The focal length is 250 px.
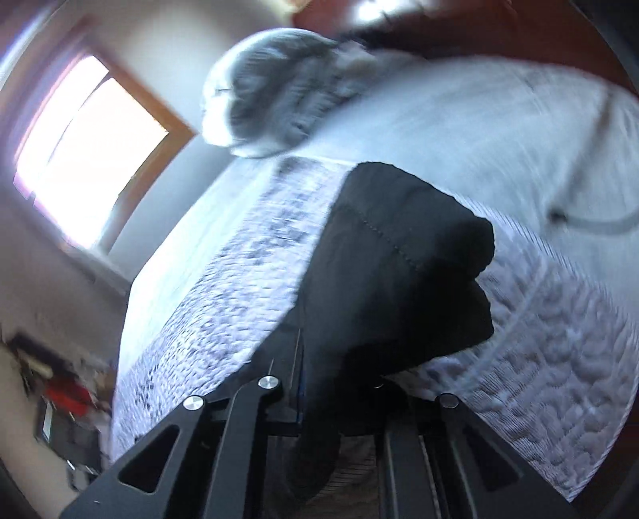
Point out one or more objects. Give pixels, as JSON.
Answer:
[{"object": "pants", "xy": [399, 260]}, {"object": "mattress", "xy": [559, 359]}]

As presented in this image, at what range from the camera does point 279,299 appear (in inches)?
13.92

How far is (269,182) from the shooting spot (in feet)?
2.247

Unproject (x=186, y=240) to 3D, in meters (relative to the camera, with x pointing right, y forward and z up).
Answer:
(-0.612, 1.012, 0.143)

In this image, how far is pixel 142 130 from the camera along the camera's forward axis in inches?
53.93

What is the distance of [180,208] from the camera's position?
172.6 centimetres

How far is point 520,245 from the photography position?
6.96 inches

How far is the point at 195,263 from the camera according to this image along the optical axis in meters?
0.770

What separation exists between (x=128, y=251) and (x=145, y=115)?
118.0cm

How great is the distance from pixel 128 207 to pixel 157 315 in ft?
4.657

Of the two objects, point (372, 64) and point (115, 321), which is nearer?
point (372, 64)

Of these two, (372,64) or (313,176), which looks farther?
(372,64)

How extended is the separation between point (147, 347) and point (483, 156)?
1025 millimetres

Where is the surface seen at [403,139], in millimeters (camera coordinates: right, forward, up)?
(156, 389, 246)

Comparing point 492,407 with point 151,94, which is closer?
point 492,407

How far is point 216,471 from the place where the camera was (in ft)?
0.129

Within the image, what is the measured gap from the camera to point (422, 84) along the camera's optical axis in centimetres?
48.2

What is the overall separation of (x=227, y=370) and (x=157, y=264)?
1124mm
